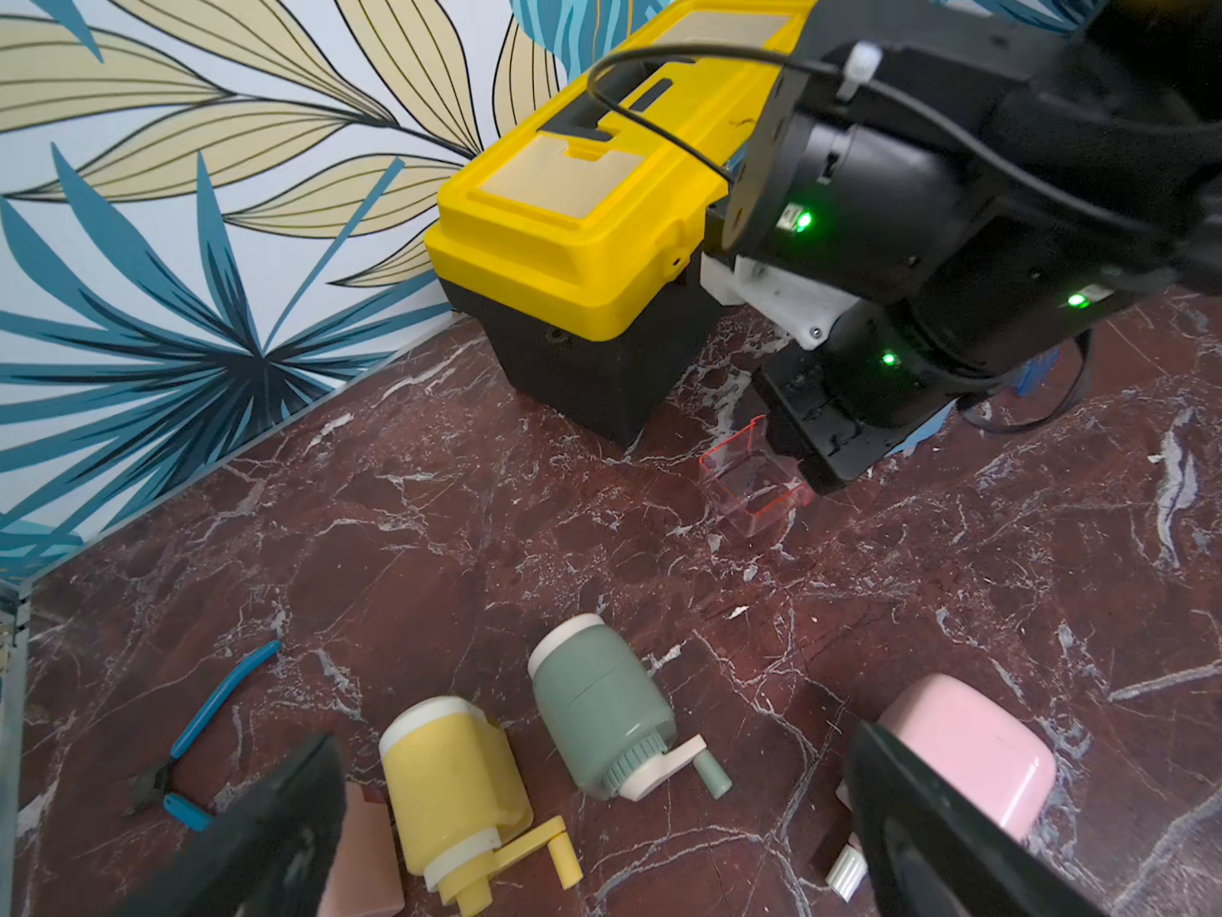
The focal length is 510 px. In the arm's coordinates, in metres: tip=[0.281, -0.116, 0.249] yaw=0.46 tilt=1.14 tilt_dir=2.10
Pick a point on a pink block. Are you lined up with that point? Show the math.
Pink block: pixel (365, 889)
Spot straight below the gripper: (664, 837)
Error right in the image ≈ -0.148 m
Error up in the image ≈ -0.021 m
Image right, in the arm's axes = (cos(yaw), sin(yaw)) = (cos(0.46), sin(0.46)) = (0.896, 0.444)
Image up, in the arm's axes = (-sin(yaw), cos(yaw)) = (-0.444, 0.896)
Move = error right × image right + error up × image up = -0.148 × (0.896, 0.444) + (-0.021) × (-0.444, 0.896) = (-0.123, -0.085) m
Goal = tip + move = (0.281, -0.116) + (-0.123, -0.085) = (0.158, -0.201) m
Length of the move = √((-0.123)² + (-0.085)²) = 0.150 m
Lined up (within 0.02 m)? 0.150 ≥ 0.02, so no
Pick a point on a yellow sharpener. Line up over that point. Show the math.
Yellow sharpener: pixel (457, 791)
Spot straight below the gripper: (664, 837)
Error right in the image ≈ -0.091 m
Error up in the image ≈ 0.014 m
Image right, in the arm's axes = (cos(yaw), sin(yaw)) = (cos(0.46), sin(0.46)) = (0.896, 0.444)
Image up, in the arm's axes = (-sin(yaw), cos(yaw)) = (-0.444, 0.896)
Move = error right × image right + error up × image up = -0.091 × (0.896, 0.444) + 0.014 × (-0.444, 0.896) = (-0.088, -0.028) m
Goal = tip + move = (0.281, -0.116) + (-0.088, -0.028) = (0.193, -0.144) m
Length of the move = √((-0.088)² + (-0.028)²) = 0.092 m
Lined up before moving (within 0.02 m)? 0.092 ≥ 0.02, so no
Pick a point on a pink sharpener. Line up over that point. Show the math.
Pink sharpener: pixel (981, 750)
Spot straight below the gripper: (664, 837)
Error right in the image ≈ 0.139 m
Error up in the image ≈ 0.022 m
Image right, in the arm's axes = (cos(yaw), sin(yaw)) = (cos(0.46), sin(0.46)) = (0.896, 0.444)
Image up, in the arm's axes = (-sin(yaw), cos(yaw)) = (-0.444, 0.896)
Move = error right × image right + error up × image up = 0.139 × (0.896, 0.444) + 0.022 × (-0.444, 0.896) = (0.115, 0.081) m
Goal = tip + move = (0.281, -0.116) + (0.115, 0.081) = (0.396, -0.035) m
Length of the move = √(0.115² + 0.081²) = 0.141 m
Lined up before moving (within 0.02 m)? 0.141 ≥ 0.02, so no
